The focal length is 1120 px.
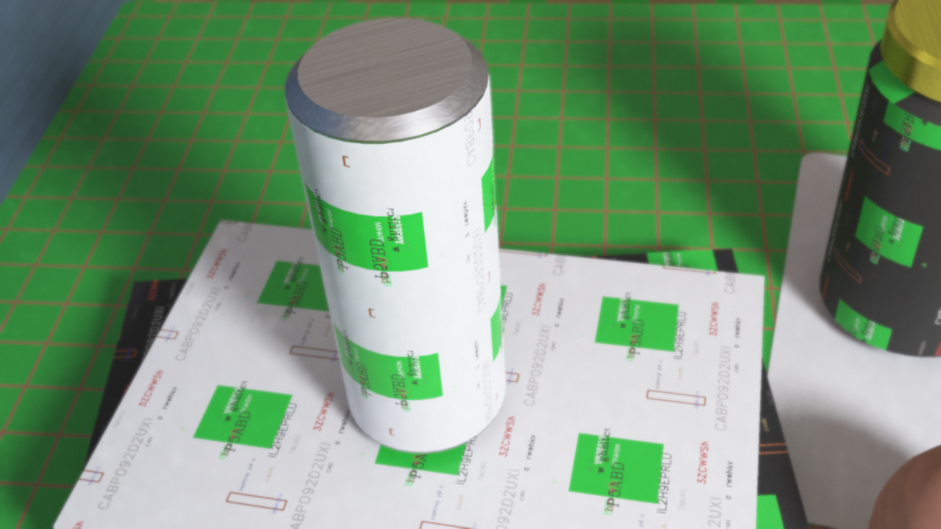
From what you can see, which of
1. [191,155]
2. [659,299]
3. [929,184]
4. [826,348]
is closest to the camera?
[929,184]

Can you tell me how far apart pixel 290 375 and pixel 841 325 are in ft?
0.710

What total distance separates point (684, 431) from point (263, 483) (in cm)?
13.7

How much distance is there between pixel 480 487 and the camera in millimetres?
354

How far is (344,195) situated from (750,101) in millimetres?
333

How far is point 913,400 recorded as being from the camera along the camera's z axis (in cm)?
42.4

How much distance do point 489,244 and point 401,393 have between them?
0.056 metres

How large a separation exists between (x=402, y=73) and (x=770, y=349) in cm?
22.7

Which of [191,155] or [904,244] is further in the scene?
[191,155]

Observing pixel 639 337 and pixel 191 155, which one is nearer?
pixel 639 337

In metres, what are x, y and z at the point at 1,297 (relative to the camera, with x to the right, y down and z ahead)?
(-0.206, 0.015, 0.493)

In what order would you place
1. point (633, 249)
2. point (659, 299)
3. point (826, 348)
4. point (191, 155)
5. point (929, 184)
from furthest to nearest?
1. point (191, 155)
2. point (633, 249)
3. point (826, 348)
4. point (659, 299)
5. point (929, 184)

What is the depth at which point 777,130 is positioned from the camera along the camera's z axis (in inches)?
21.54

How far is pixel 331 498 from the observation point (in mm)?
354

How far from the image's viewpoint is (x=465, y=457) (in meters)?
0.363

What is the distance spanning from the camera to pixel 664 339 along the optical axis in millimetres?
395

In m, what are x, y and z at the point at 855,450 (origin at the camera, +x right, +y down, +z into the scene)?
(0.140, 0.068, 0.409)

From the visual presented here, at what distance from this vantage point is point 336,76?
0.286m

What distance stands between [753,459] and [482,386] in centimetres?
8.9

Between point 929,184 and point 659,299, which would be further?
point 659,299

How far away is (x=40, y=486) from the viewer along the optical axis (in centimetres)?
41.9

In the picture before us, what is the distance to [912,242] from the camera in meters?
0.396

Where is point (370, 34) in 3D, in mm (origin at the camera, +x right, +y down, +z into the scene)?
(-27, -61, 300)
